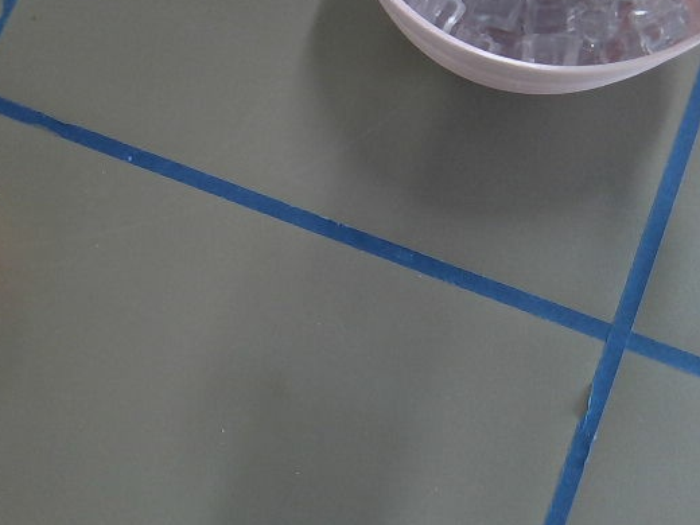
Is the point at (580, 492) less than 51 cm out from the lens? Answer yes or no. yes
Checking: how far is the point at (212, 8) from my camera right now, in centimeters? 36.7 cm
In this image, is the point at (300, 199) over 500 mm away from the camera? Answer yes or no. no
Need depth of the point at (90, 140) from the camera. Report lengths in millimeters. 362 mm
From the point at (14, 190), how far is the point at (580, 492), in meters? 0.354 m
